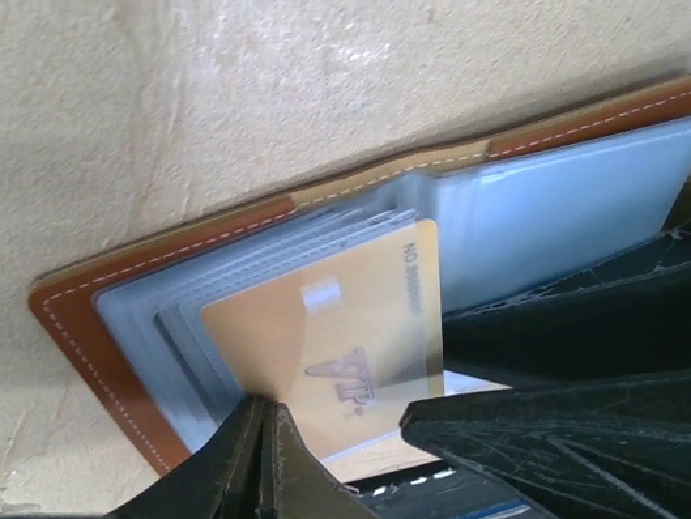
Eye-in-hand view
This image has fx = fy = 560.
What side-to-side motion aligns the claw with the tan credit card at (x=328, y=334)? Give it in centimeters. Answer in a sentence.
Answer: Compared with the fingertips, the tan credit card at (x=328, y=334) sits off to the side by 1.7 cm to the right.
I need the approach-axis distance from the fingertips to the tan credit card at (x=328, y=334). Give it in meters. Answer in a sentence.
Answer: The approach-axis offset between the TCP and the tan credit card at (x=328, y=334) is 0.009 m.
